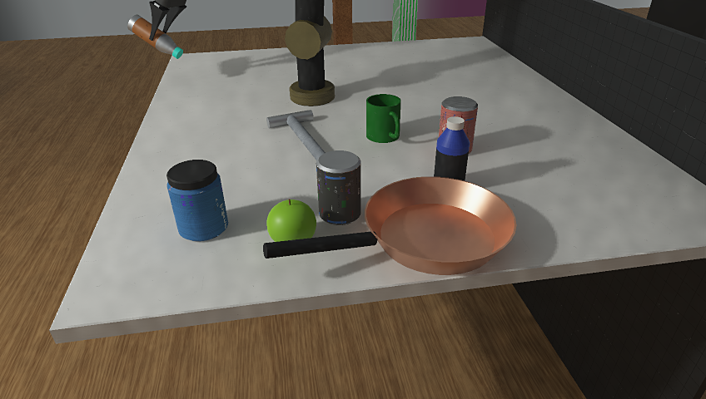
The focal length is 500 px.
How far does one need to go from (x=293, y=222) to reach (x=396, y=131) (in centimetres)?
40.3

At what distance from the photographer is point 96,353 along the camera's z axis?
157.7cm

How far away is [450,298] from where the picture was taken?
176.6 cm

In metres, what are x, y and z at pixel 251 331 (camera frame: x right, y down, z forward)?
(-0.339, 0.438, 1.649)

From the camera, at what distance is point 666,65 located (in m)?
1.01

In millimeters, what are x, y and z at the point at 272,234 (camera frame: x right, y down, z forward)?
(-125, 55, 771)

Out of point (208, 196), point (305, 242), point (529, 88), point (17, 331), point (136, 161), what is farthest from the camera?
point (17, 331)

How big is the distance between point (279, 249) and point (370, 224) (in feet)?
0.55

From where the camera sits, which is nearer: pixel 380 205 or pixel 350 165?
pixel 350 165

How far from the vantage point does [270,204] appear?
0.91 m

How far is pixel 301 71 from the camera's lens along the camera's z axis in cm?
127.9

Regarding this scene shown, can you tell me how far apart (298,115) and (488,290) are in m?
1.02

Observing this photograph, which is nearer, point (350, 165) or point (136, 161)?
point (350, 165)

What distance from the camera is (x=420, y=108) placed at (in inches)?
50.35

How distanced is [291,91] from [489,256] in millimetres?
780

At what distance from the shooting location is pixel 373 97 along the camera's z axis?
3.692 feet

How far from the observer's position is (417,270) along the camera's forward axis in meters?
0.75
